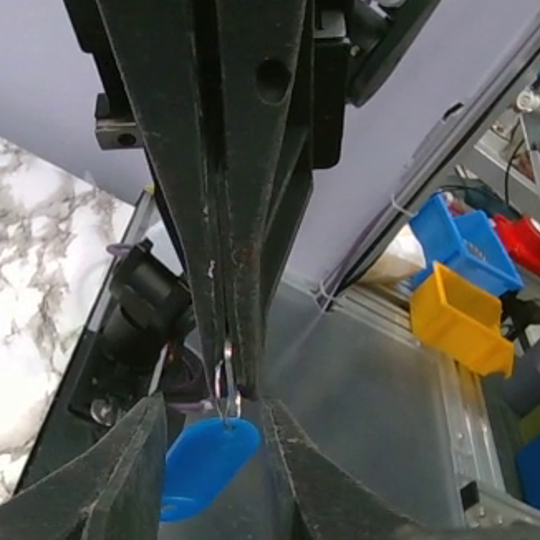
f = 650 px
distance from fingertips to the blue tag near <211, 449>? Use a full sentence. From the end effector fingertips to the blue tag near <211, 449> it is 20mm.
